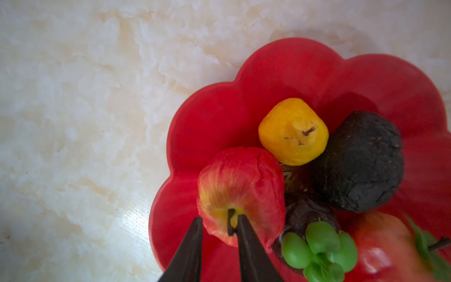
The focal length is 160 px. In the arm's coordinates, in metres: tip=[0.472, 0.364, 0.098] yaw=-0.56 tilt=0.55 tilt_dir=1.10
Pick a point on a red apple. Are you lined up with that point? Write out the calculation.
Red apple: pixel (242, 185)
Where the gripper would land: (221, 219)
Offset right in the picture ≈ 0.012 m
Offset up in the picture ≈ 0.022 m
Picture right, in the arm's axes = (cos(yaw), sin(yaw)) = (cos(-0.56), sin(-0.56)) = (0.847, -0.531)
Picture up, in the arm's axes = (-sin(yaw), cos(yaw)) = (0.531, 0.847)
Move = offset right × picture right + offset up × picture up = 0.012 × (0.847, -0.531) + 0.022 × (0.531, 0.847) = (0.022, 0.012) m
Target = tip + move = (0.472, 0.364) + (0.022, 0.012) = (0.494, 0.376) m
Length of the move = √(0.022² + 0.012²) = 0.025 m
Lined up (within 0.02 m)? 0.025 ≥ 0.02, so no
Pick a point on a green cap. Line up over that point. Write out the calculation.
Green cap: pixel (317, 246)
Where the gripper would land: (221, 219)
Offset right in the picture ≈ 0.065 m
Offset up in the picture ≈ -0.017 m
Picture right, in the arm's axes = (cos(yaw), sin(yaw)) = (cos(-0.56), sin(-0.56)) = (0.847, -0.531)
Picture up, in the arm's axes = (-sin(yaw), cos(yaw)) = (0.531, 0.847)
Move = offset right × picture right + offset up × picture up = 0.065 × (0.847, -0.531) + (-0.017) × (0.531, 0.847) = (0.046, -0.049) m
Target = tip + move = (0.472, 0.364) + (0.046, -0.049) = (0.518, 0.315) m
Length of the move = √(0.046² + (-0.049)²) = 0.067 m
Lined up already (within 0.02 m)? 0.067 ≥ 0.02, so no
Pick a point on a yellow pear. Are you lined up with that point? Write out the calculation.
Yellow pear: pixel (292, 131)
Where the gripper would land: (221, 219)
Offset right in the picture ≈ 0.052 m
Offset up in the picture ≈ 0.056 m
Picture right, in the arm's axes = (cos(yaw), sin(yaw)) = (cos(-0.56), sin(-0.56)) = (0.847, -0.531)
Picture up, in the arm's axes = (-sin(yaw), cos(yaw)) = (0.531, 0.847)
Move = offset right × picture right + offset up × picture up = 0.052 × (0.847, -0.531) + 0.056 × (0.531, 0.847) = (0.074, 0.020) m
Target = tip + move = (0.472, 0.364) + (0.074, 0.020) = (0.546, 0.384) m
Length of the move = √(0.074² + 0.020²) = 0.077 m
Lined up (within 0.02 m)? 0.077 ≥ 0.02, so no
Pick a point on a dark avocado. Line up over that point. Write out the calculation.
Dark avocado: pixel (358, 161)
Where the gripper would land: (221, 219)
Offset right in the picture ≈ 0.099 m
Offset up in the picture ≈ 0.036 m
Picture right, in the arm's axes = (cos(yaw), sin(yaw)) = (cos(-0.56), sin(-0.56)) = (0.847, -0.531)
Picture up, in the arm's axes = (-sin(yaw), cos(yaw)) = (0.531, 0.847)
Move = offset right × picture right + offset up × picture up = 0.099 × (0.847, -0.531) + 0.036 × (0.531, 0.847) = (0.103, -0.022) m
Target = tip + move = (0.472, 0.364) + (0.103, -0.022) = (0.575, 0.342) m
Length of the move = √(0.103² + (-0.022)²) = 0.105 m
Lined up already (within 0.02 m)? 0.105 ≥ 0.02, so no
